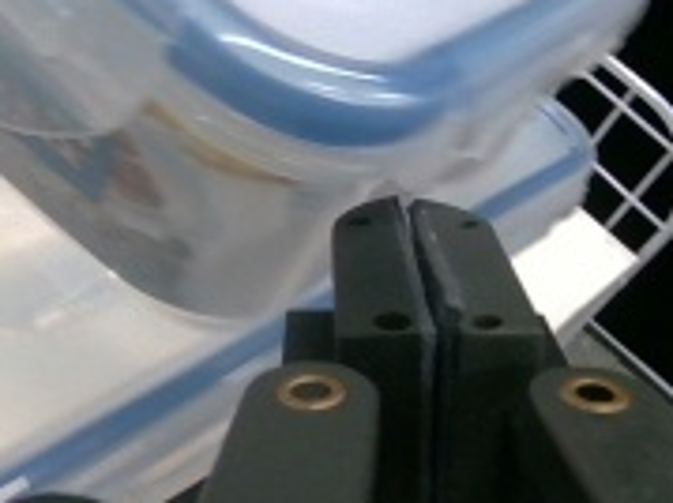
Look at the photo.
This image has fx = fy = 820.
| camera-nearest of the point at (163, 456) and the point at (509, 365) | The point at (509, 365) |
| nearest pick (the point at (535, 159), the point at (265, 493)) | The point at (265, 493) |
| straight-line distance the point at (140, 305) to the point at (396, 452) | 51 millimetres |
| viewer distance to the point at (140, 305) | 118 millimetres |
